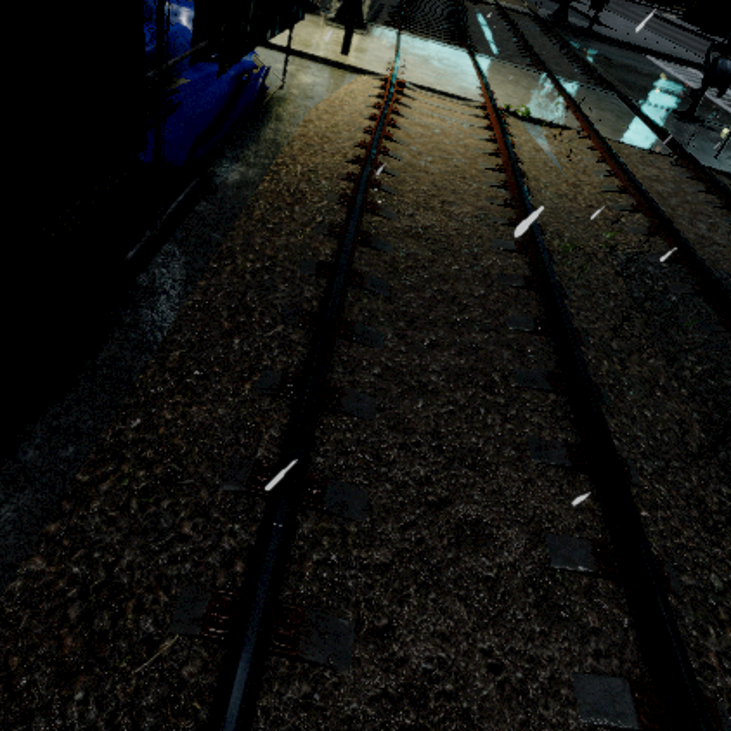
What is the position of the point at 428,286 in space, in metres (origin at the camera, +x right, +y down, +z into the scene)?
(0.60, -0.77, 5.26)

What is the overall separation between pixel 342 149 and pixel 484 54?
11.8 metres

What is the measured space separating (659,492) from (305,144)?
584 centimetres

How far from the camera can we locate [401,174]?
7.12m

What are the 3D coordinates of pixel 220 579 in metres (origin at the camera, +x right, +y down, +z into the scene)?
(-0.71, 1.02, 2.84)

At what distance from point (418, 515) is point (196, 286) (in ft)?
8.52

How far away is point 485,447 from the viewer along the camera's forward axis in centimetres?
394

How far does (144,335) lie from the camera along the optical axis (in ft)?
13.5

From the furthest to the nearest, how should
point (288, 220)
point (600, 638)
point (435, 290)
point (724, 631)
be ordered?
point (288, 220)
point (435, 290)
point (724, 631)
point (600, 638)

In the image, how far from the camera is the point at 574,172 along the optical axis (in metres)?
9.27

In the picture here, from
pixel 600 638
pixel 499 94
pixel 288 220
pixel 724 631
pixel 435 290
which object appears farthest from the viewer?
pixel 499 94

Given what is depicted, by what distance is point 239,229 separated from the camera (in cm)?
537

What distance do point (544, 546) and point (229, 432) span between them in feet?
6.63

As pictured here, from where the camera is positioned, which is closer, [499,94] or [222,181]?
[222,181]

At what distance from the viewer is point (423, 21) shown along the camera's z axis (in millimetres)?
17885

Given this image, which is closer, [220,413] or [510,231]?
[220,413]

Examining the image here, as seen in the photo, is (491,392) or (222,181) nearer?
(491,392)

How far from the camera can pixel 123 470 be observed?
10.6ft

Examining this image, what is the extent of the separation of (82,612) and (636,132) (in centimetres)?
1381

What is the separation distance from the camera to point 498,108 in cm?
1022

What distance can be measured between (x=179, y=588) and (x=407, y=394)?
6.53 ft

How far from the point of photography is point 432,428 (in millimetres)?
3945

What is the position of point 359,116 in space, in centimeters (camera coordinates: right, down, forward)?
(-10, -403, 851)
